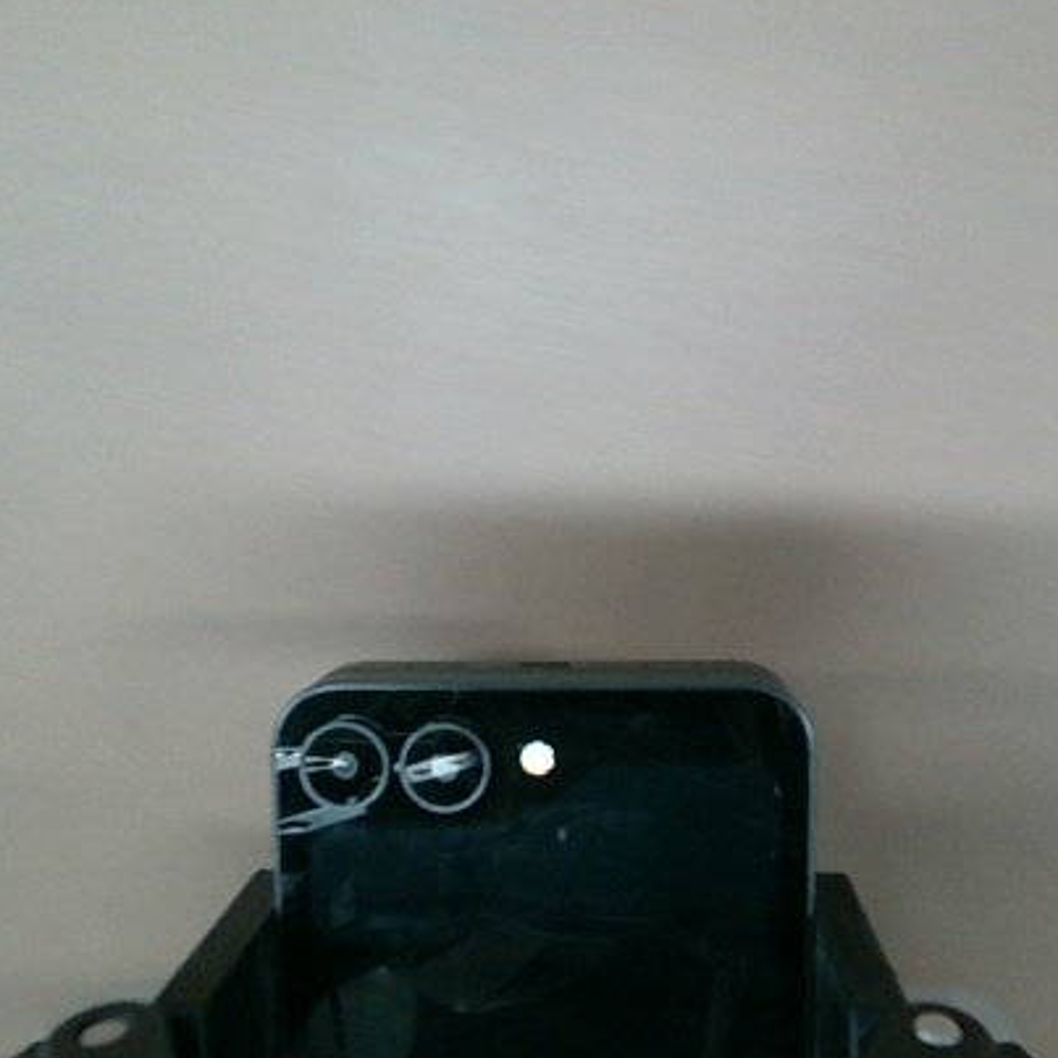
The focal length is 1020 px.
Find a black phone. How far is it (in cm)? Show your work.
Pixel: (544, 870)
Endpoints: (276, 903), (809, 903)
Size in pixels = 809 - 276 = 533 px
Physical size ≈ 6.9 cm
Depth = focal length × physical size / size in pixels = 1020 × 6.9 / 533 = 13.2 cm
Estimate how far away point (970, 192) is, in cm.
18.4
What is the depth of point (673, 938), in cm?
13.1
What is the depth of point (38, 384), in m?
0.193
